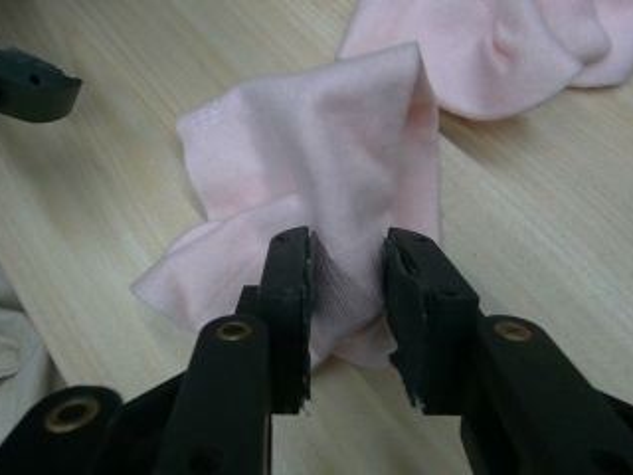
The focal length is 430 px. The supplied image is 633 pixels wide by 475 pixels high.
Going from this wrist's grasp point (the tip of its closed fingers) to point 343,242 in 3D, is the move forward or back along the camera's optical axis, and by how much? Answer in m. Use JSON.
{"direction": "back", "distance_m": 0.017}

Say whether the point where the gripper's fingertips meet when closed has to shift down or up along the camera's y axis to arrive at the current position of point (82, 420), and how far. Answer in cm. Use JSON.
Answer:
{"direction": "down", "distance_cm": 1.7}

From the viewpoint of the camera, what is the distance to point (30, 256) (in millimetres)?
146

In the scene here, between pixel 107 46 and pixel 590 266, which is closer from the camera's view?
pixel 590 266

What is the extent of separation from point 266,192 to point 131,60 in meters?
0.08

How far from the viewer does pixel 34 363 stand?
0.16 metres

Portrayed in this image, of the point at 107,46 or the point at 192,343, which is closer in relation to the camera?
the point at 192,343

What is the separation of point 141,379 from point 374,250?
0.278 feet

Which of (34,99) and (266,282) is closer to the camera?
(266,282)

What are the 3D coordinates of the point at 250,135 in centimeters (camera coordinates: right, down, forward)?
(-2.0, -3.0, 12.8)

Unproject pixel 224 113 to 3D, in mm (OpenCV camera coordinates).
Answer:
(-28, -38, 130)

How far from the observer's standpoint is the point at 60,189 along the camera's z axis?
15.2 centimetres

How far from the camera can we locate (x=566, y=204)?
0.419 feet

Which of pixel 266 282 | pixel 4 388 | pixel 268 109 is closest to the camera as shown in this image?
pixel 266 282

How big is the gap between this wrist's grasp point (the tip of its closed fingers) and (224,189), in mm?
45

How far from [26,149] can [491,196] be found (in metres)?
0.17

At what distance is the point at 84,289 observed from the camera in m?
0.14

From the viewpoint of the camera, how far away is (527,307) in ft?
0.40

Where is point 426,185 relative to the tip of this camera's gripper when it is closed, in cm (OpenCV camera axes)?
(2.4, -2.1, 0.9)

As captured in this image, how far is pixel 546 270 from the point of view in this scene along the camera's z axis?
0.12 meters

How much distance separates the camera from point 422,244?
9.1 centimetres

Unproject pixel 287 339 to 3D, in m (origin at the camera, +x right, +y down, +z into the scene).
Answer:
(-0.005, 0.017, 0.073)

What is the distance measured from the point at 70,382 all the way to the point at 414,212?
0.12 meters

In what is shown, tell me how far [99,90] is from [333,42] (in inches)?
3.51

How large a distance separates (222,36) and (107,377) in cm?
12.5

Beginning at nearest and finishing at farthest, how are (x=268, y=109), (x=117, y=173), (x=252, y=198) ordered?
(x=268, y=109) → (x=252, y=198) → (x=117, y=173)

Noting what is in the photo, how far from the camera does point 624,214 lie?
12.5 centimetres
